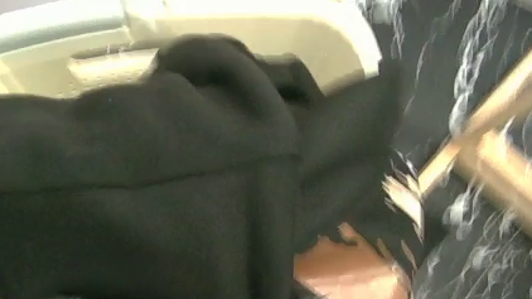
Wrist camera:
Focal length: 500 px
In the pointing direction, the distance still to close between the jaws and the white laundry basket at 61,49 is 20.4 centimetres.
The lateral offset of the white laundry basket from the gripper fingertips is 8.7 centimetres to the left.
The straight-line distance between the gripper tips and the black garment at 161,198 is 3.7 centimetres.
